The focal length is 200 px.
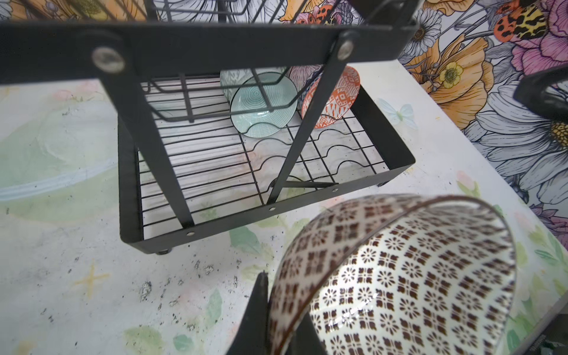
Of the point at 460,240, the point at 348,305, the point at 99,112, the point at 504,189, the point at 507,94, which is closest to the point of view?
the point at 460,240

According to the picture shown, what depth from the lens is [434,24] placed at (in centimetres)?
59.3

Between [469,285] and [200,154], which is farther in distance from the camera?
[200,154]

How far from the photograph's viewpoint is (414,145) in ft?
1.498

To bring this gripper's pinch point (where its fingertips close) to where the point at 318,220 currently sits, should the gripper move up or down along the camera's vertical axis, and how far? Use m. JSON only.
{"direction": "up", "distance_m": 0.032}

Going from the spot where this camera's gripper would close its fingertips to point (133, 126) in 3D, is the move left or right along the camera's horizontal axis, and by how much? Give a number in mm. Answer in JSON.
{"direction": "left", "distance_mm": 61}

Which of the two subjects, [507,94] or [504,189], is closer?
[504,189]

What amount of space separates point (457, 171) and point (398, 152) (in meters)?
0.218

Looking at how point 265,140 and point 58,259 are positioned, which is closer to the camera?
point 58,259

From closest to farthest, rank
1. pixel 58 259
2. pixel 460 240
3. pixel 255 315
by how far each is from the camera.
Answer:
pixel 255 315
pixel 460 240
pixel 58 259

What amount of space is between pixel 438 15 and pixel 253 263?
2.631 feet

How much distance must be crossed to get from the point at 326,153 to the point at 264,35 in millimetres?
311

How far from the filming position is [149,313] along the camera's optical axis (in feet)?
0.726

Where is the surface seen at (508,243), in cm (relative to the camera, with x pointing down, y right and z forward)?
(2.7, 9.3, 7.9)

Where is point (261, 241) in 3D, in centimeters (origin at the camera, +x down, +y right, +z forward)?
(9.3, -2.2, 28.3)

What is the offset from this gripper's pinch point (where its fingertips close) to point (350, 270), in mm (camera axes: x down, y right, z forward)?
(9, 48, 34)

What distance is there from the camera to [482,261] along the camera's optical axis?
9.0 centimetres

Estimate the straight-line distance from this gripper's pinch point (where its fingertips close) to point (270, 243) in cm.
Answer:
19.6

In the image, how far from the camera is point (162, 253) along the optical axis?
24.8 centimetres

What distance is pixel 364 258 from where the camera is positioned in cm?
12.5

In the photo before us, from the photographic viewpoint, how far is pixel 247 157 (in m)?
0.336

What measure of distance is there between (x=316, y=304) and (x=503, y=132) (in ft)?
2.266

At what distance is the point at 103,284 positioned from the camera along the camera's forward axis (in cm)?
22.4

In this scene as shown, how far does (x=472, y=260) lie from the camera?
9.3 centimetres

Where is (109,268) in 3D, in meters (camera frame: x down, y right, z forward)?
(0.106, -0.195, 0.232)

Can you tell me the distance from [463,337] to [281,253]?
0.667 feet

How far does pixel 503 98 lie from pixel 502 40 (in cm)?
12.6
